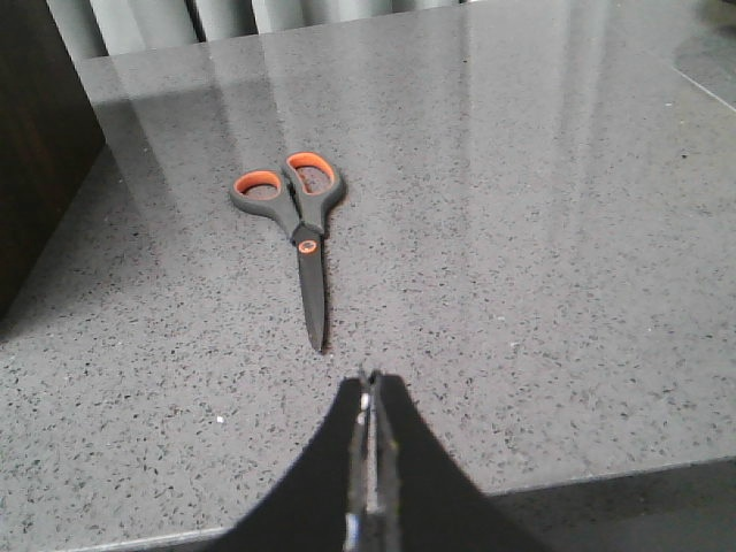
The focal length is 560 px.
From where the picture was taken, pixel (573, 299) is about 29.5 centimetres away.
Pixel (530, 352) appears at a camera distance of 27.1 centimetres.
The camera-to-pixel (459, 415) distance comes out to 24.8 centimetres.
